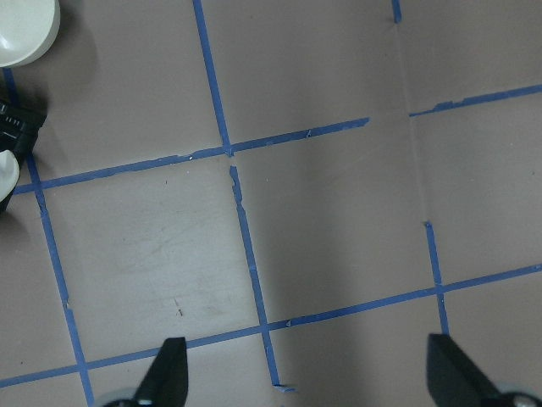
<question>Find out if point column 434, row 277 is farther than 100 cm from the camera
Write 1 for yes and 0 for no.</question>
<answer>0</answer>
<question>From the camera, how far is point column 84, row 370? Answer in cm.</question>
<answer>Roughly 51.0 cm from the viewpoint.</answer>
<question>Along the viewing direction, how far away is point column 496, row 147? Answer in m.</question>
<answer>Estimated at 0.519 m.</answer>
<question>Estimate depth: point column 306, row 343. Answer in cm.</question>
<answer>52.5 cm.</answer>
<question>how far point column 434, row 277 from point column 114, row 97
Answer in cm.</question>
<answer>roughly 47.4 cm</answer>
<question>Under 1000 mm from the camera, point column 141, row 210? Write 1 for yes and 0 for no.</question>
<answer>1</answer>
